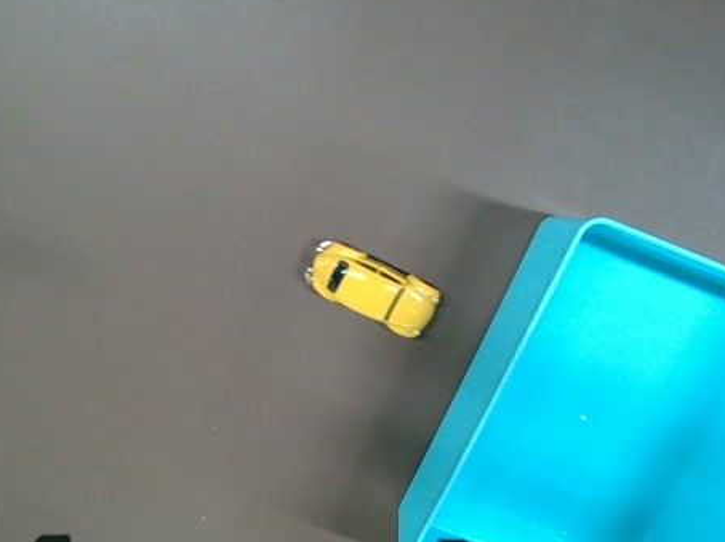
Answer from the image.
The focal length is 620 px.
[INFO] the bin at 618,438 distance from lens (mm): 542
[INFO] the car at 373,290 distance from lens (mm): 491
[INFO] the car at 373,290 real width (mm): 46
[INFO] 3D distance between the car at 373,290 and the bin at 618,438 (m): 0.261
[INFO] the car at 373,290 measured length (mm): 109
